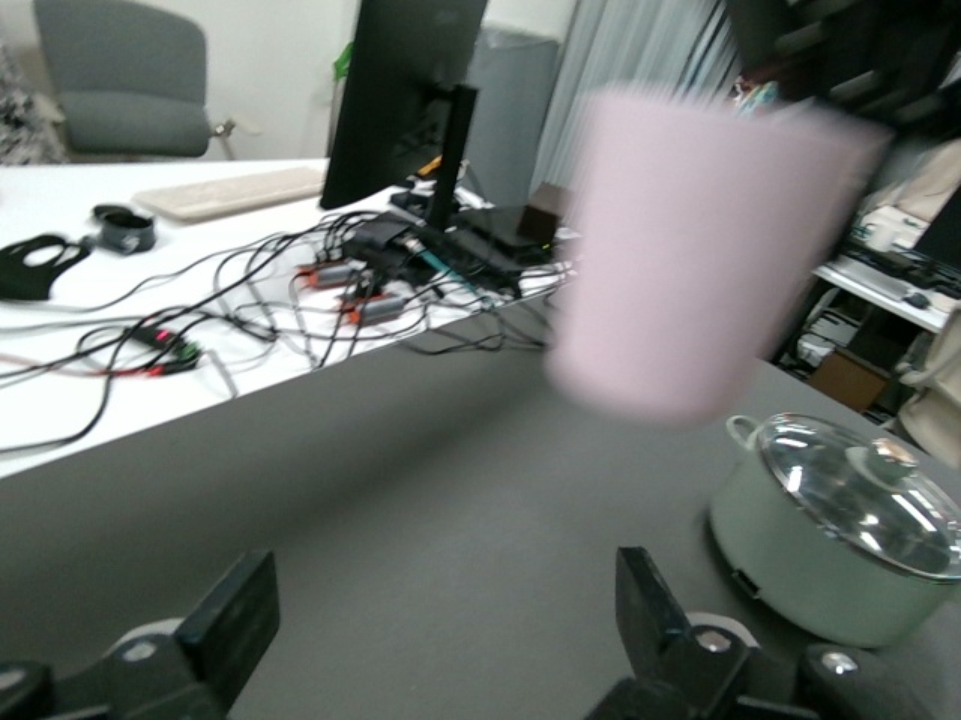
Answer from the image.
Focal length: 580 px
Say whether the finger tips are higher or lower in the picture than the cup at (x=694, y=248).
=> lower
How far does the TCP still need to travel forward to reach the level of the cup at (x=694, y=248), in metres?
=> 0.042 m
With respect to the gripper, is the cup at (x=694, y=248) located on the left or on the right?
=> right
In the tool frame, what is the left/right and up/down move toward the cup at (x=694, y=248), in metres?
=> right by 0.081 m, then up by 0.099 m
